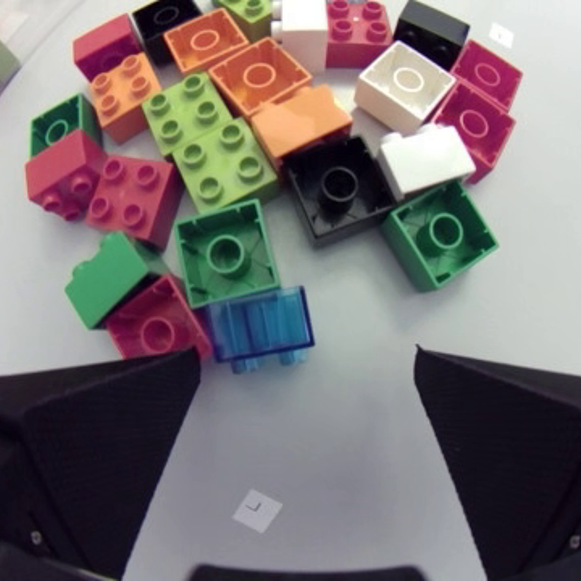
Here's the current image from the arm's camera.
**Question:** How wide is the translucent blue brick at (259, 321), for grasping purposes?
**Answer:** The breadth of the translucent blue brick at (259, 321) is about 1.9 cm.

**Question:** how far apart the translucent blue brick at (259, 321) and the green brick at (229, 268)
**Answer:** The distance separating the translucent blue brick at (259, 321) and the green brick at (229, 268) is roughly 2.1 cm.

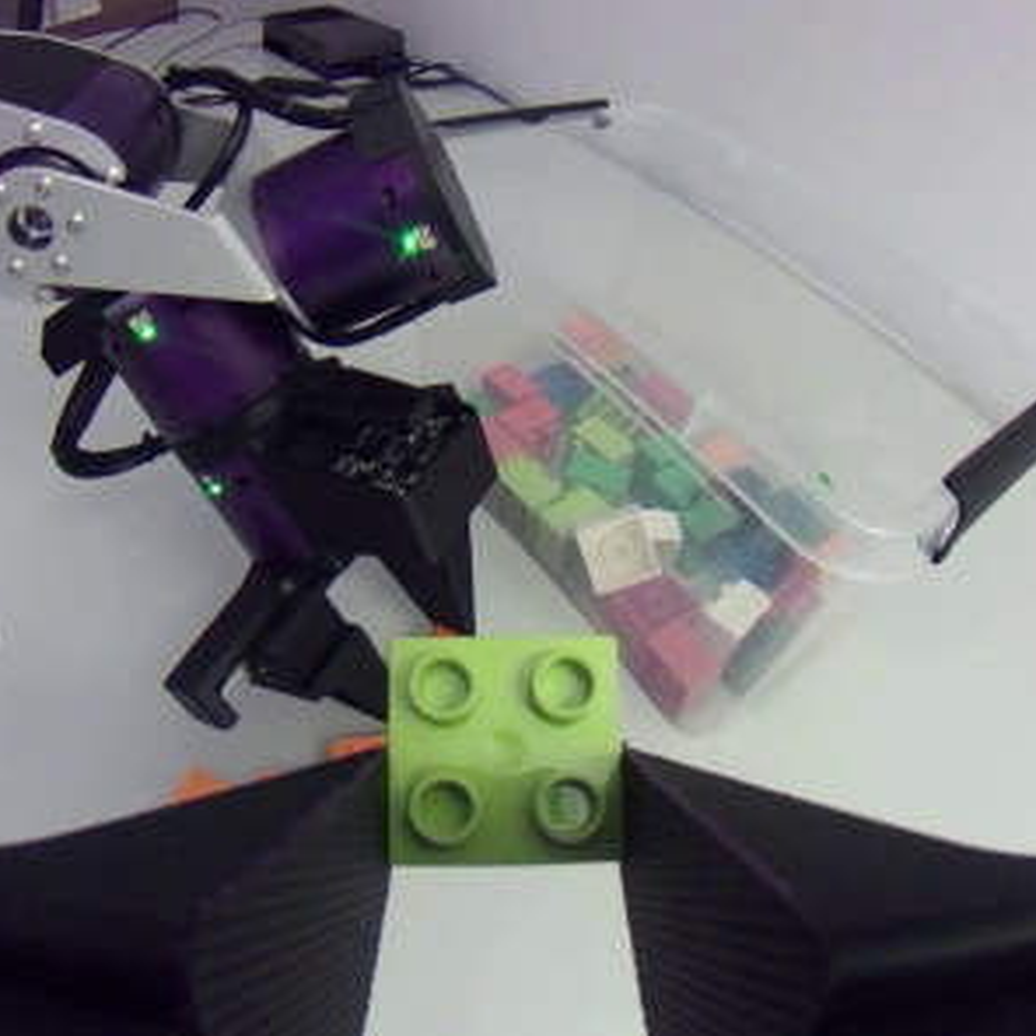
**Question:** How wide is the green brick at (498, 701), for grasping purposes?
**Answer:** The breadth of the green brick at (498, 701) is about 2.9 cm.

